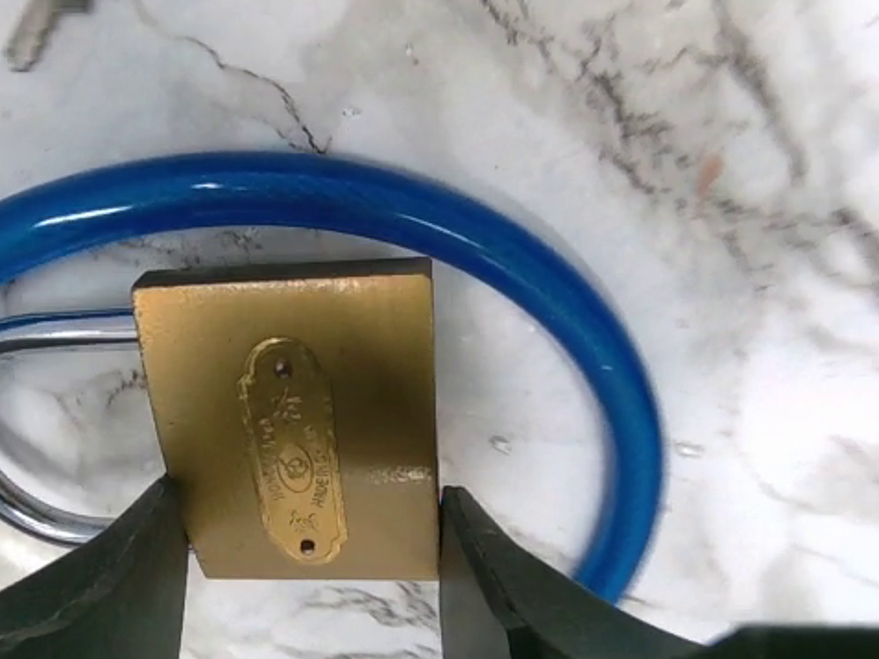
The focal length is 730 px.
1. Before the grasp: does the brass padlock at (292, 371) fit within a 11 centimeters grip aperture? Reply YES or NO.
YES
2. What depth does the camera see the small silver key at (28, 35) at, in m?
0.115
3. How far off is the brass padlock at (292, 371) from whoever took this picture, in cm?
12.4
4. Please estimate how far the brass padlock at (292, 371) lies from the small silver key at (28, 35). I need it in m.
0.069
